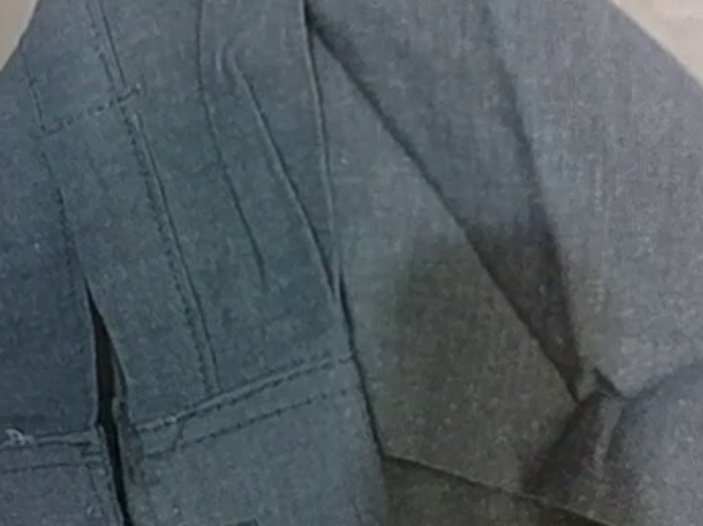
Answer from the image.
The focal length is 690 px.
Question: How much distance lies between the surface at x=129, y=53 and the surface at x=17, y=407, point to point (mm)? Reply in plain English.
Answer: They're about 81 mm apart.

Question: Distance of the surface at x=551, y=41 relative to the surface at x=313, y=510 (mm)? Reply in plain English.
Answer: Close to 95 mm.

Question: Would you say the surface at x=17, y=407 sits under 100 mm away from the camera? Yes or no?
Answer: no

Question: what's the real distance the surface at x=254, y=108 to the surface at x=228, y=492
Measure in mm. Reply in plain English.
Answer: Around 71 mm.

